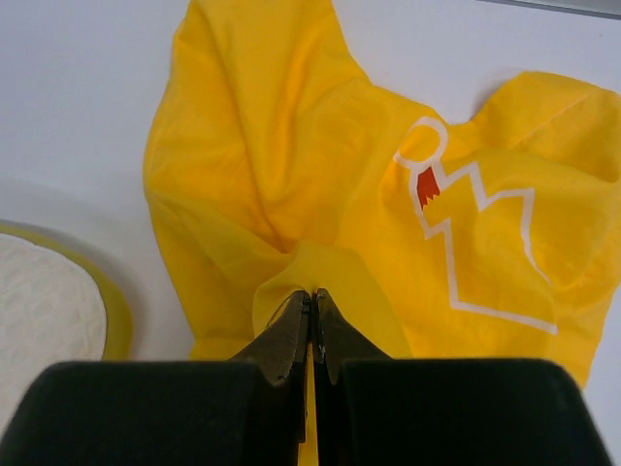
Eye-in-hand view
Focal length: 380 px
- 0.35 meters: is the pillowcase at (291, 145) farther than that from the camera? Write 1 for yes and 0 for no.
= 0
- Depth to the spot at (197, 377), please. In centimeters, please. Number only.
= 3.3
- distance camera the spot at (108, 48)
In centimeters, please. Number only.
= 32.0
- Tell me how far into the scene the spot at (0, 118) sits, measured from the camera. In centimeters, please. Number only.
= 31.6
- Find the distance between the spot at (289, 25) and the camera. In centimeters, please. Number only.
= 27.4
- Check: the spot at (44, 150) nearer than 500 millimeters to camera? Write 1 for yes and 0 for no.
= 1
